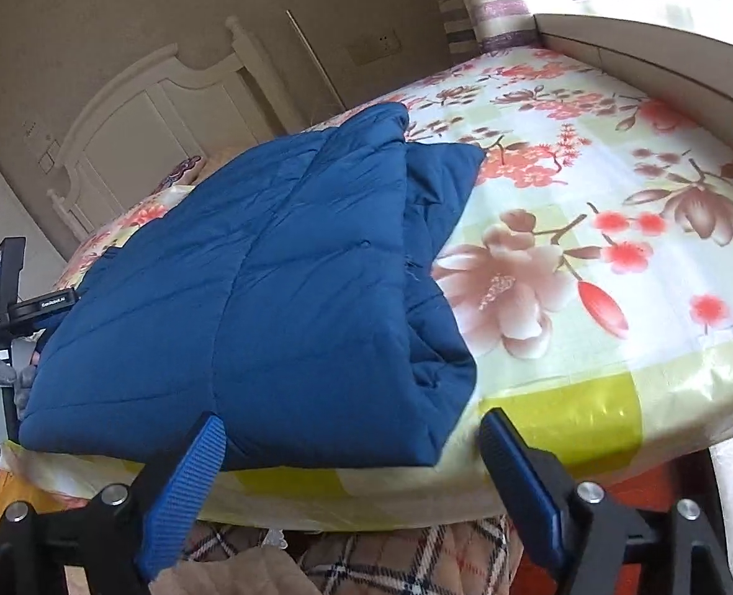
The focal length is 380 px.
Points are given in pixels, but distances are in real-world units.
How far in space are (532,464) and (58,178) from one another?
242.4 cm

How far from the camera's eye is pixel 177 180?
3.875 ft

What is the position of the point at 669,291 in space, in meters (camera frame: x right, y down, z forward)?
(0.127, -0.004, 0.124)

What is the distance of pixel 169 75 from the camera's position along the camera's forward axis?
1.169 meters

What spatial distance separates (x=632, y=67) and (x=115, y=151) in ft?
6.180

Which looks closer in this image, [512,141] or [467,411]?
[467,411]

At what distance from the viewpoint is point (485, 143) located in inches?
11.38

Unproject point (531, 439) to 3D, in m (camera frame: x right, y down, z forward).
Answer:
(0.057, 0.048, 0.117)

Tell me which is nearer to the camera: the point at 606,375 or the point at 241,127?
the point at 606,375

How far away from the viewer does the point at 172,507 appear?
6.9 cm

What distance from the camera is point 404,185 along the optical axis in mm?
209

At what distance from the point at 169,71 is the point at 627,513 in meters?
1.657

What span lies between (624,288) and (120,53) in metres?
1.820

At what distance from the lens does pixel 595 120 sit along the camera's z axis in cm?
24.6

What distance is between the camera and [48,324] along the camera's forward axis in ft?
0.985

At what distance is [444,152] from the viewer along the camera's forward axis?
0.807ft

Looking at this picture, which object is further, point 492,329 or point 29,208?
point 29,208

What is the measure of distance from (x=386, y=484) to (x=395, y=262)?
0.089 metres

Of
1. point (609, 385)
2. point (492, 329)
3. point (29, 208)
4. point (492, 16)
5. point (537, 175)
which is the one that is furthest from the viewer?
point (29, 208)

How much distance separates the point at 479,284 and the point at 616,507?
0.428 feet

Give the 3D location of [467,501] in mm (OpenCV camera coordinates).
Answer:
(41, 81, 135)

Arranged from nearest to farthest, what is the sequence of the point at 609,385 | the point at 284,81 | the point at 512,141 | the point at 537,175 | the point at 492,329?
the point at 609,385 → the point at 492,329 → the point at 537,175 → the point at 512,141 → the point at 284,81

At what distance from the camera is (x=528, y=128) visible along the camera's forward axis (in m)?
0.279
